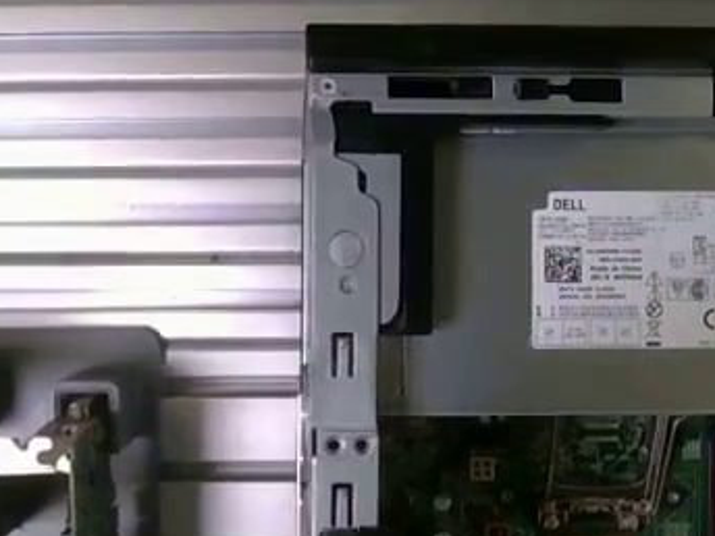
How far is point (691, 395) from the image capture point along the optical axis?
229 mm

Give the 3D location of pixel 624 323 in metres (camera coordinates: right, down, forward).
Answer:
(0.072, 0.015, 0.228)

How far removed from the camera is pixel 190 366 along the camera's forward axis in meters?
0.372

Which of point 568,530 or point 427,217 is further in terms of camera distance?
point 568,530

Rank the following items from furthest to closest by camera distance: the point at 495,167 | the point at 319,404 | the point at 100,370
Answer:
the point at 100,370 > the point at 495,167 > the point at 319,404

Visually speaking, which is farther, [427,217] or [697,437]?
[697,437]

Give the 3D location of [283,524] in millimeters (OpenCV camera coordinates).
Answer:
(-34, 119, 373)

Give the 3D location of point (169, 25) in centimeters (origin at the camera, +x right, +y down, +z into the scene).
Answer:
(-8.6, -11.0, 37.4)

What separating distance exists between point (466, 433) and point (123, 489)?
0.157 meters

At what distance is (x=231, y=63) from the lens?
0.376m

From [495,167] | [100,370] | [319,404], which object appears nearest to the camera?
[319,404]

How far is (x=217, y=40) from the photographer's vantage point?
0.375 metres

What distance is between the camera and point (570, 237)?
22.7cm

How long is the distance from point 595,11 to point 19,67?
264mm

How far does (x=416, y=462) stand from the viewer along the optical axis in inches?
14.38

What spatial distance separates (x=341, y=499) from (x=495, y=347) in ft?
0.192

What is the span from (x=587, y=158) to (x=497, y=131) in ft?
0.083

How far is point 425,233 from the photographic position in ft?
0.696

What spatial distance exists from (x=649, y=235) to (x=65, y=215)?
10.05 inches

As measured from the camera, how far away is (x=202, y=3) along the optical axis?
0.375m

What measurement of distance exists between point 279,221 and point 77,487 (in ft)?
0.489

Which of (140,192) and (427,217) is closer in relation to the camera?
(427,217)

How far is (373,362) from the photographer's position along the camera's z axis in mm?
207
